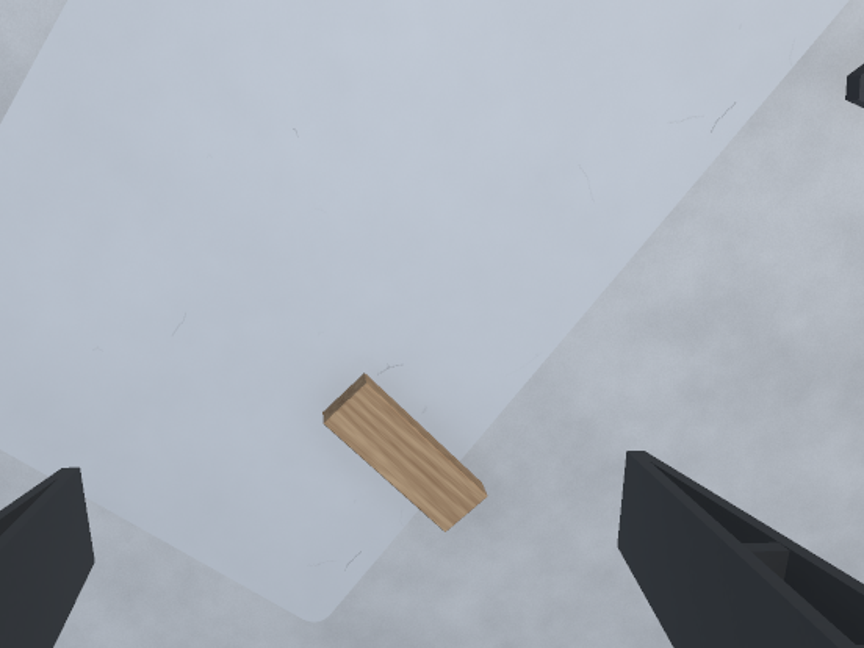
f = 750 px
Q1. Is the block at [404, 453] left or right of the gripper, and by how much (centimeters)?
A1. Right: 2.6 cm.

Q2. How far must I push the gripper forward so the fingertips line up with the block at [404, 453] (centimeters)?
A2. 20.9 cm.

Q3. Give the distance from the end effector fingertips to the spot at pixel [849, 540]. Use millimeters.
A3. 378 mm.

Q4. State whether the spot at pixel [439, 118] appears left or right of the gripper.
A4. Right.

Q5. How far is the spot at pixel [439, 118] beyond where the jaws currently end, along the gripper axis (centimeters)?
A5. 22.0 cm.

